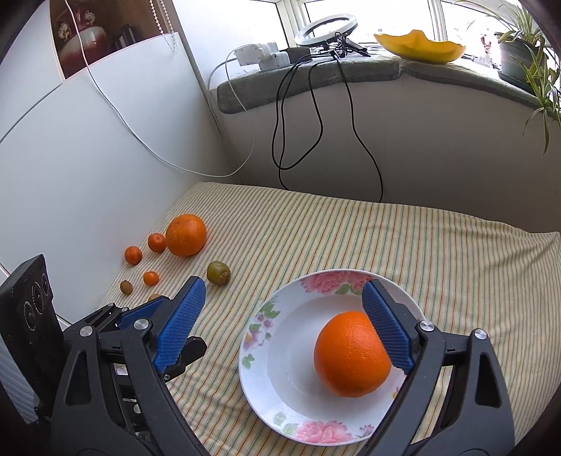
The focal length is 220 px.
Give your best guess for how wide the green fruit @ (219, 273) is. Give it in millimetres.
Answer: 32 mm
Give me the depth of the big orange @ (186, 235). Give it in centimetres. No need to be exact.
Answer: 31 cm
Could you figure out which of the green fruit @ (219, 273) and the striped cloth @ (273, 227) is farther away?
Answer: the striped cloth
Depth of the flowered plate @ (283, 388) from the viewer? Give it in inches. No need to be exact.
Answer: 6 in
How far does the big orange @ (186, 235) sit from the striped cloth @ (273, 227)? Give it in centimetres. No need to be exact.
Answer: 14 cm
